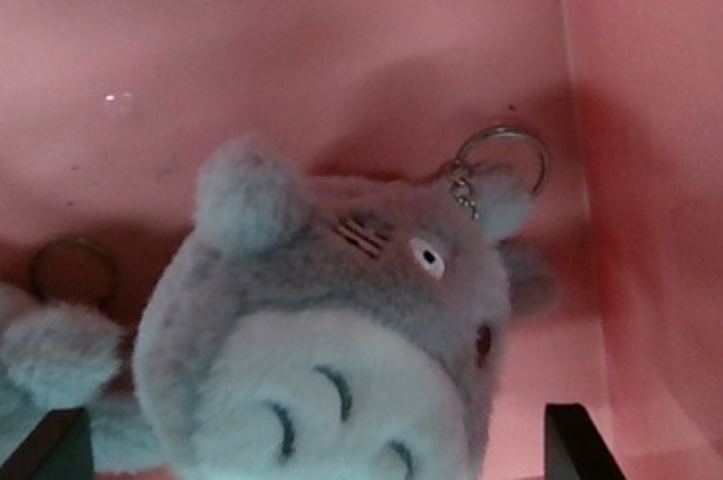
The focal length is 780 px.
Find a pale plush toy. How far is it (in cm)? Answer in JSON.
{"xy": [321, 337], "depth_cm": 14.7}
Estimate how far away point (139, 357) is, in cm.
16.2
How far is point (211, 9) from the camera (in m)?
0.182
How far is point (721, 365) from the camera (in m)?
0.139
